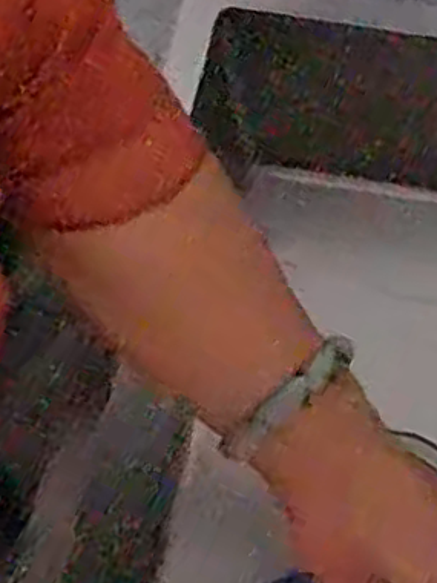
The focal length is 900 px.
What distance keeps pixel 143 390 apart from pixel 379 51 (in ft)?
0.977

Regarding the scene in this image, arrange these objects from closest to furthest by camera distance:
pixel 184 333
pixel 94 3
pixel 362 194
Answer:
pixel 94 3
pixel 184 333
pixel 362 194

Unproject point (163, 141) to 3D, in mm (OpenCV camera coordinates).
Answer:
(-21, -57, 341)

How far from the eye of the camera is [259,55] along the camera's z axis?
58.8 cm

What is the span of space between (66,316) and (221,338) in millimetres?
63

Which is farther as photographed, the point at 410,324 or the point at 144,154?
the point at 410,324

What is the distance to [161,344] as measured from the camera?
1.217ft

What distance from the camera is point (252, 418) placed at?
14.69 inches

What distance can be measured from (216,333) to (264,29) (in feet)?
0.921

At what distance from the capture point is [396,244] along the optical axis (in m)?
0.699

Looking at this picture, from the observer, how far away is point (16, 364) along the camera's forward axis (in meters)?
0.381

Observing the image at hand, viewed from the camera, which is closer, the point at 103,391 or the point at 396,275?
the point at 103,391

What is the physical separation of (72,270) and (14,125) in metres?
0.061

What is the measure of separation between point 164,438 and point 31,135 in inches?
5.33

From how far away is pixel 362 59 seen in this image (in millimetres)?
567

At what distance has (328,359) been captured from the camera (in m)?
0.375

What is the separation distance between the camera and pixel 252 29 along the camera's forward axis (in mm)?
576

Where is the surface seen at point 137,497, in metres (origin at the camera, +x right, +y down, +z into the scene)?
(-0.033, 0.085, 0.392)

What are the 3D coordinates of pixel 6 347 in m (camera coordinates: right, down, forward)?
(-0.084, 0.022, 0.379)

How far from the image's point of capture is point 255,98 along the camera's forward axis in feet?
2.014

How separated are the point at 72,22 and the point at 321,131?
32.0 cm

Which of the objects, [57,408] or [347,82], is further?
[347,82]

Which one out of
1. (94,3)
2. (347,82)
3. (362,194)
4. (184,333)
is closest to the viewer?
(94,3)
